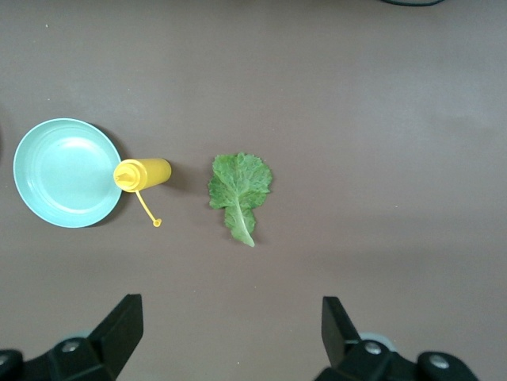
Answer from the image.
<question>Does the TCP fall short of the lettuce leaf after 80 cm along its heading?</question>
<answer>No</answer>
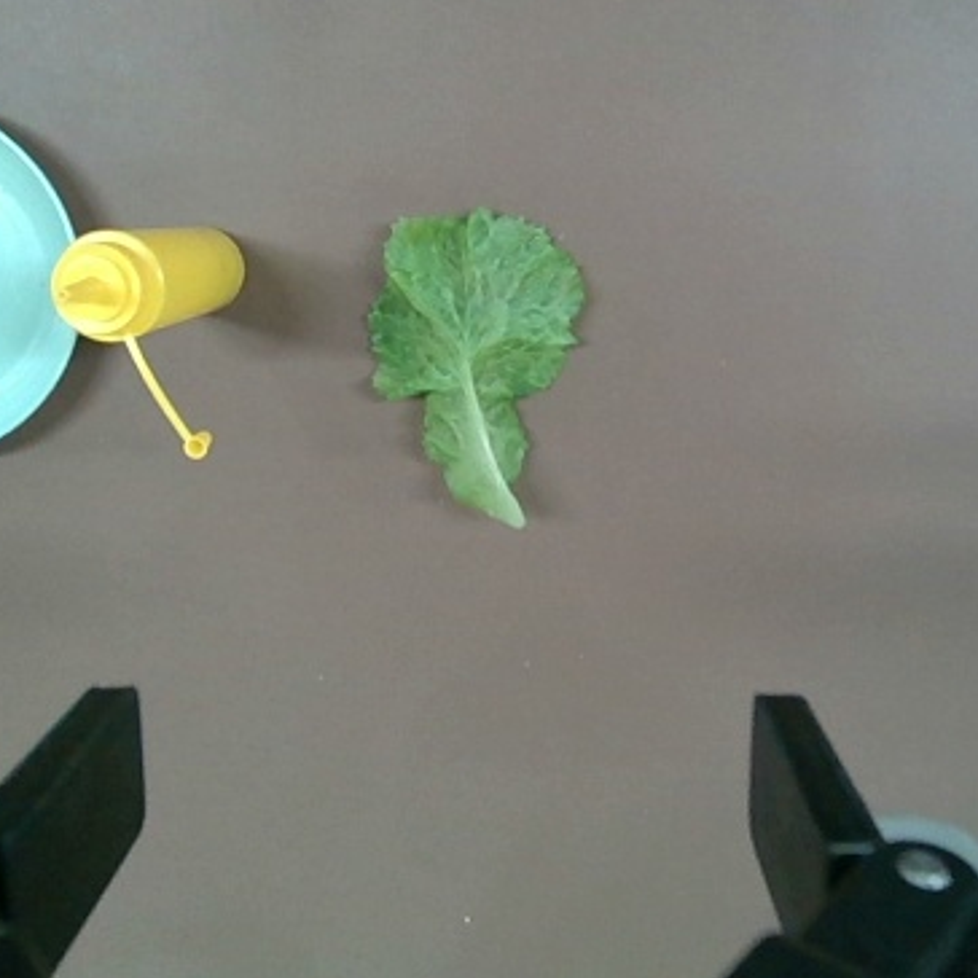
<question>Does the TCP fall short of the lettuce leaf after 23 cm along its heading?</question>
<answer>Yes</answer>
